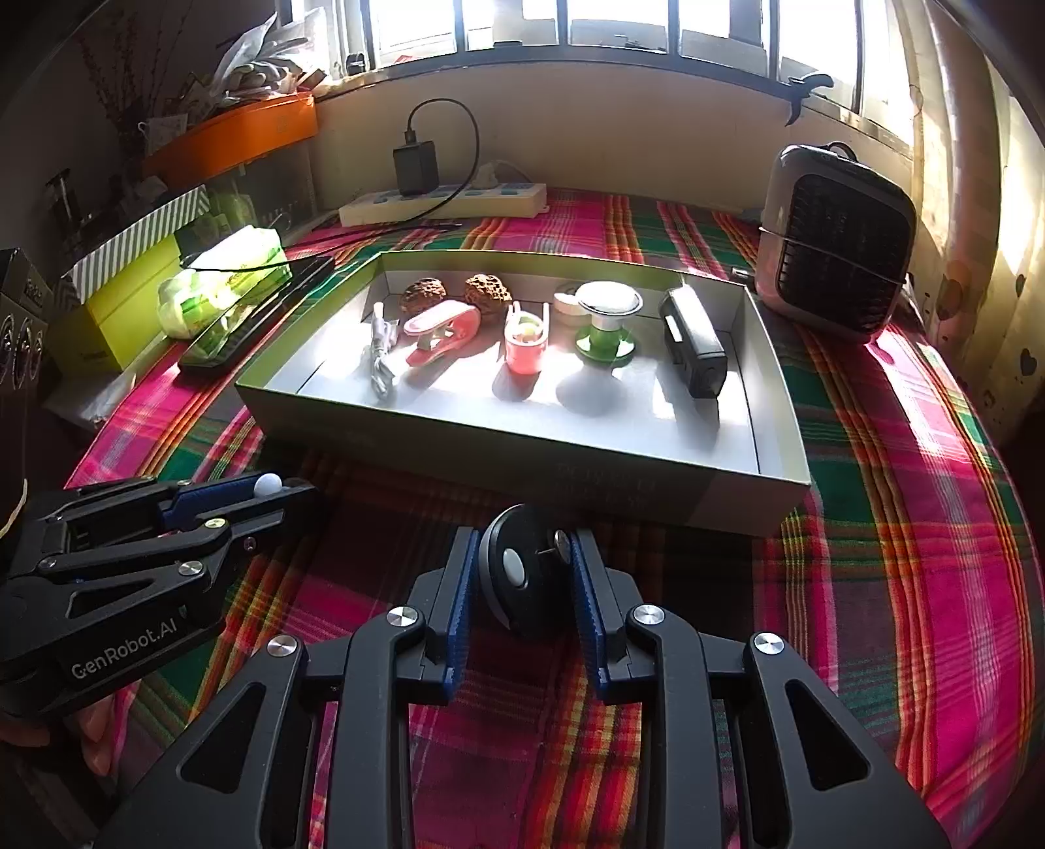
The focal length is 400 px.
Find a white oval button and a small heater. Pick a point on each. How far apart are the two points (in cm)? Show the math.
White oval button: pixel (513, 564), depth ≈ 10.6 cm
Small heater: pixel (836, 243), depth ≈ 17.8 cm
Gap across the image ≈ 26.5 cm
Depth gap = 17.8 − 10.6 = 7.2 cm
Straight-line distance = √(gap across the image² + depth gap²) = √(26.5² + 7.2²) = 27.5 cm
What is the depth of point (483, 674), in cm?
11.0
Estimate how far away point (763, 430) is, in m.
0.15
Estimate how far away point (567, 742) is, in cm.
9.3
